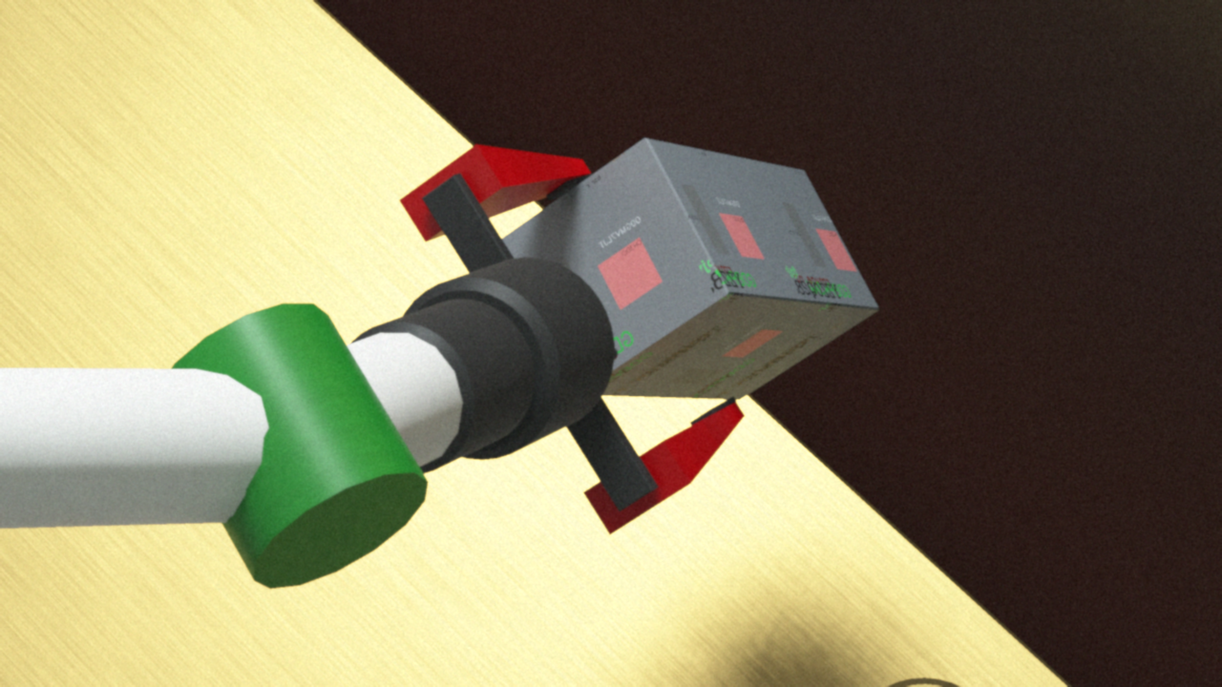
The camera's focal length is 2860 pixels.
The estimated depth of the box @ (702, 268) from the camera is 103.9 cm.
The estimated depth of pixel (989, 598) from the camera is 204.0 cm.
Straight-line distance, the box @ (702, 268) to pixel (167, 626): 42.4 cm.
